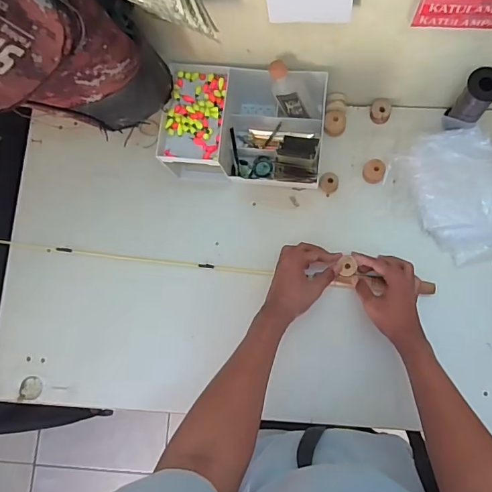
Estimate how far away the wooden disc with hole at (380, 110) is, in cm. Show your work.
Endpoints: (380, 98), (380, 124)
True size ≈ 4.2 cm
Size in pixels = 124 - 98 = 26 px
Focal length ≈ 430 px
Distance = focal length × true size / size in pixels = 430 × 4.2 / 26 = 69.5 cm
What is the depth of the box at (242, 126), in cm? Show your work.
Endpoints: (160, 125), (324, 125)
True size ≈ 25.0 cm
Size in pixels = 324 - 160 = 164 px
Distance = focal length × true size / size in pixels = 430 × 25.0 / 164 = 65.5 cm
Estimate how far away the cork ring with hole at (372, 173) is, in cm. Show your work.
Endpoints: (374, 158), (374, 184)
True size ≈ 4.1 cm
Size in pixels = 184 - 158 = 26 px
Distance = focal length × true size / size in pixels = 430 × 4.1 / 26 = 67.8 cm
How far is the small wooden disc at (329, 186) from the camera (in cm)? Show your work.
Endpoints: (328, 172), (328, 196)
True size ≈ 3.8 cm
Size in pixels = 196 - 172 = 24 px
Distance = focal length × true size / size in pixels = 430 × 3.8 / 24 = 68.1 cm
